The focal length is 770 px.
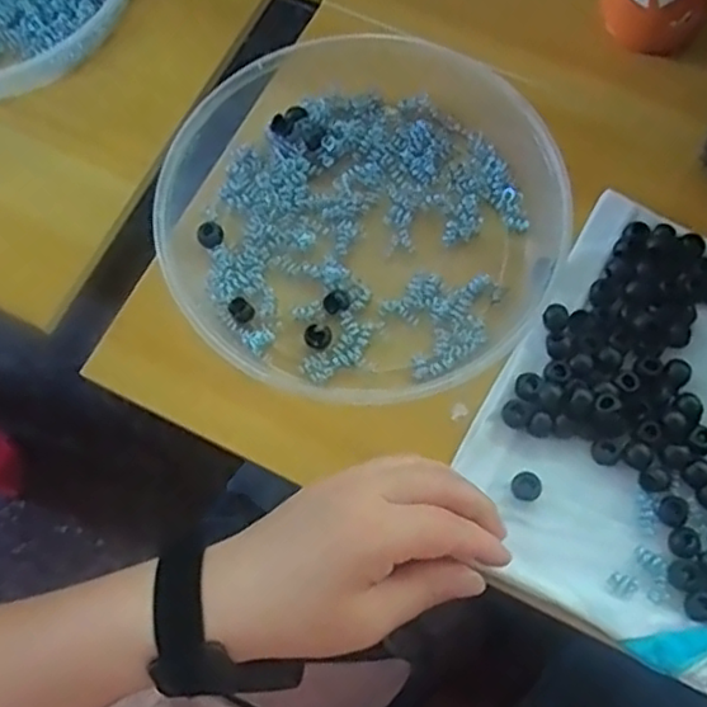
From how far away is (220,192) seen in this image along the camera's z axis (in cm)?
47.7

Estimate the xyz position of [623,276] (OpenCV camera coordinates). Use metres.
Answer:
(0.155, -0.044, 0.443)

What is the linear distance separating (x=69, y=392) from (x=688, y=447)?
0.752 metres

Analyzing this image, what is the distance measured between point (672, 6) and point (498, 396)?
0.845 feet

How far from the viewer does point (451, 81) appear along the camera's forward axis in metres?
0.479

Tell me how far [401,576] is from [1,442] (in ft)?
2.238

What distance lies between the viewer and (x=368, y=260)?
46.0 centimetres

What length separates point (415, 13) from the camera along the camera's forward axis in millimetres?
542

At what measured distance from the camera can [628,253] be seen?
0.444 meters

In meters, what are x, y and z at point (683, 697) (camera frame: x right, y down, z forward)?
(0.201, 0.210, 0.468)

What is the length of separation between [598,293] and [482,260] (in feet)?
0.227

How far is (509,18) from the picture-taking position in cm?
54.0

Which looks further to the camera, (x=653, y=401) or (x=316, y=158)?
(x=316, y=158)

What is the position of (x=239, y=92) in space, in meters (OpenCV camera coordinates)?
(-0.069, -0.157, 0.467)

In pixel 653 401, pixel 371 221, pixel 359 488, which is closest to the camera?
pixel 359 488

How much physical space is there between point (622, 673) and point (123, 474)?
661 mm

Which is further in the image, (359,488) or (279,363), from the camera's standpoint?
(279,363)

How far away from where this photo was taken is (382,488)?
362mm

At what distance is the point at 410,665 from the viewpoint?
0.497 metres

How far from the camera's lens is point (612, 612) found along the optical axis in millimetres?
390

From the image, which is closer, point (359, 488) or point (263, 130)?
point (359, 488)

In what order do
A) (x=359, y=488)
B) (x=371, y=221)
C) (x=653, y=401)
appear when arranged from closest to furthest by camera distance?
(x=359, y=488), (x=653, y=401), (x=371, y=221)

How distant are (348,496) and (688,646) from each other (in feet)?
0.615
